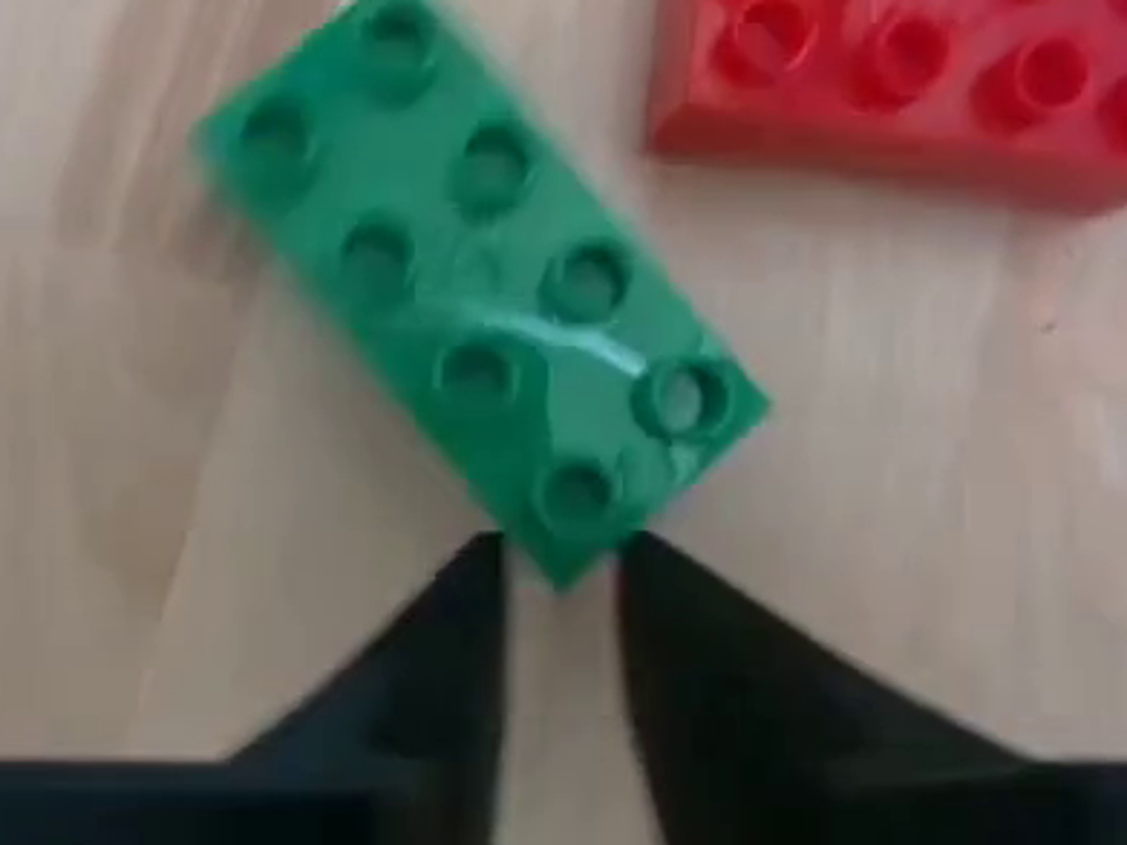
In the photo, the green block at pixel (534, 341) appears, relative to the red block at pixel (958, 33), more to the left.
The answer for where the green block at pixel (534, 341) is vertically in the image relative to the red block at pixel (958, 33) is down.
